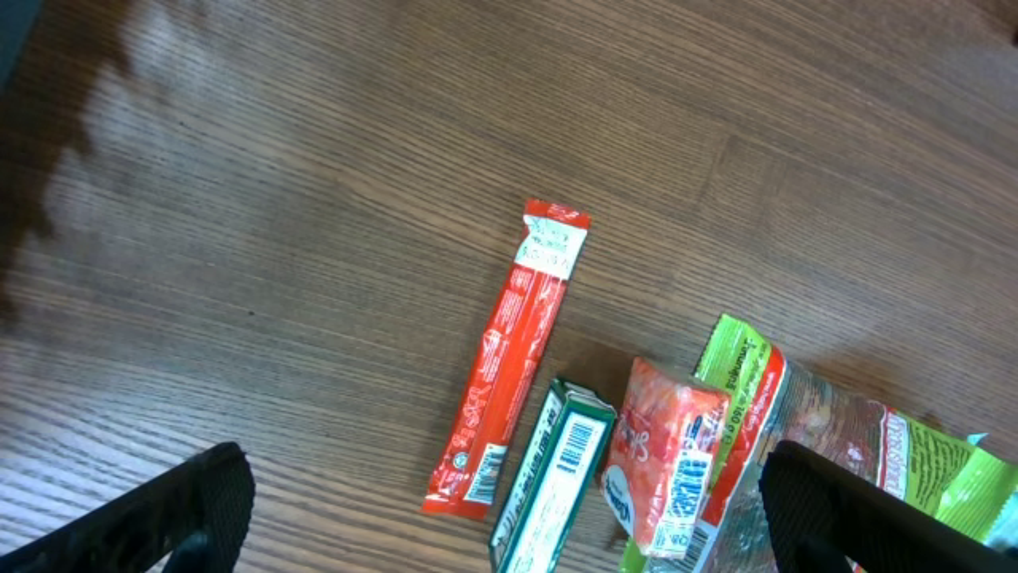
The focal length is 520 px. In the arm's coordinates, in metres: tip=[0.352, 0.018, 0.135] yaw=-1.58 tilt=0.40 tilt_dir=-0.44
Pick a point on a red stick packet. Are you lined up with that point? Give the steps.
Red stick packet: pixel (514, 339)
Going straight down, the gripper lands at: (452, 329)
Offset right in the picture: about 0.028 m
Offset up in the picture: about -0.005 m
Picture right, in the arm's axes = (cos(yaw), sin(yaw)) = (cos(-1.58), sin(-1.58)) = (-0.009, -1.000)
Picture up, in the arm's axes = (-sin(yaw), cos(yaw)) = (1.000, -0.009)
Move = offset right * picture right + offset up * picture up = 0.028 * (-0.009, -1.000) + (-0.005) * (1.000, -0.009) = (-0.005, -0.028) m
Target = tip + move = (0.352, 0.018) + (-0.005, -0.028) = (0.347, -0.010) m
Distance to move = sqrt((-0.005)^2 + (-0.028)^2) = 0.028 m
Lined up (within 0.02 m)? 0.028 >= 0.02, so no
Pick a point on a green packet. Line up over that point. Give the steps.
Green packet: pixel (570, 435)
Going straight down, the gripper lands at: (452, 329)
Offset right in the picture: about 0.048 m
Offset up in the picture: about -0.042 m
Picture right, in the arm's axes = (cos(yaw), sin(yaw)) = (cos(-1.58), sin(-1.58)) = (-0.009, -1.000)
Picture up, in the arm's axes = (-sin(yaw), cos(yaw)) = (1.000, -0.009)
Move = offset right * picture right + offset up * picture up = 0.048 * (-0.009, -1.000) + (-0.042) * (1.000, -0.009) = (-0.042, -0.048) m
Target = tip + move = (0.352, 0.018) + (-0.042, -0.048) = (0.310, -0.030) m
Distance to move = sqrt((-0.042)^2 + (-0.048)^2) = 0.064 m
Lined up before moving (within 0.02 m)? 0.064 >= 0.02, so no
